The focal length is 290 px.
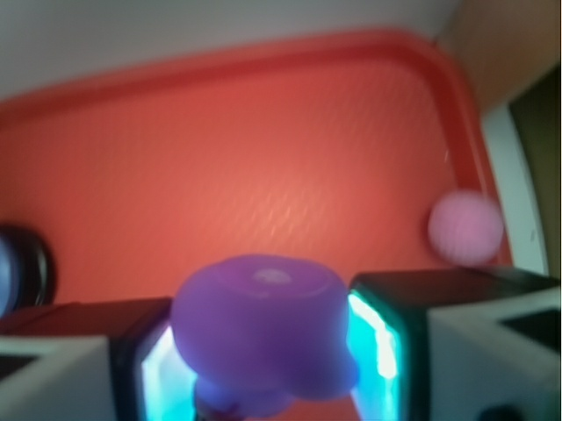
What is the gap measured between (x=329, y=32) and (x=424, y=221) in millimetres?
148

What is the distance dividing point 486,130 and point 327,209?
5.12 inches

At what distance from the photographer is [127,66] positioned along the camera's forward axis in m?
0.212

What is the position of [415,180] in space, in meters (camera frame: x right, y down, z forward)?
(0.102, -0.024, 0.195)

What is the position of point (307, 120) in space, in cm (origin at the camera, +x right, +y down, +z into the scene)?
(2.9, -6.7, 20.6)

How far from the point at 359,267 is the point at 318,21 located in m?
0.171

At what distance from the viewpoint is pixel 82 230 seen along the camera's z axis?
207 mm

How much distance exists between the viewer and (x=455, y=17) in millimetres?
180

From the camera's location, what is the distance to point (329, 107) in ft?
0.676

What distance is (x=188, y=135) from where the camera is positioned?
21.0 cm

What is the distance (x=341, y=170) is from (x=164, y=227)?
0.129 m

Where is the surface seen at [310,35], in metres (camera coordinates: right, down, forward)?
(0.031, -0.128, 0.202)

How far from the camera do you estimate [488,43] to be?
0.521 ft

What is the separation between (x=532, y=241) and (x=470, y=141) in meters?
0.085

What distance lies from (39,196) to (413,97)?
290 millimetres

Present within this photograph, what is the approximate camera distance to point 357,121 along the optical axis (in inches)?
8.01

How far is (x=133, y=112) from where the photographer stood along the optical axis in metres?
0.216

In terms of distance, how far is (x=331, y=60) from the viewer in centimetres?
20.8
